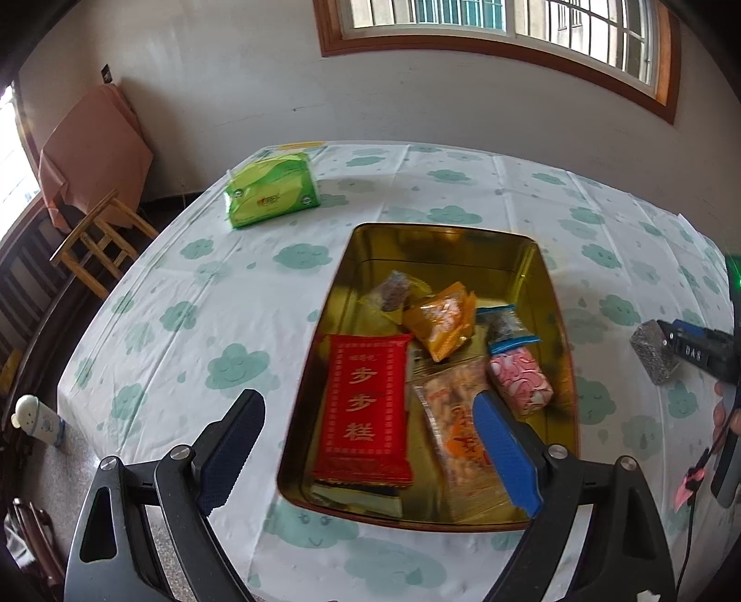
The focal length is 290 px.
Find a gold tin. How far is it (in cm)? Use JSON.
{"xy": [542, 278], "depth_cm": 21.0}
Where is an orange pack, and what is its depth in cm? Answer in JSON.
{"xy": [440, 320], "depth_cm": 21.1}
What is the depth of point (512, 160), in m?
0.445
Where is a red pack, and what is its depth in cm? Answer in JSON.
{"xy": [366, 408], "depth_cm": 17.5}
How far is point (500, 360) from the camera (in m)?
0.191
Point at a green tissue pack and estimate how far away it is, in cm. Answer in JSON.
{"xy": [273, 190], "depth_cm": 34.6}
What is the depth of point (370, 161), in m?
0.462
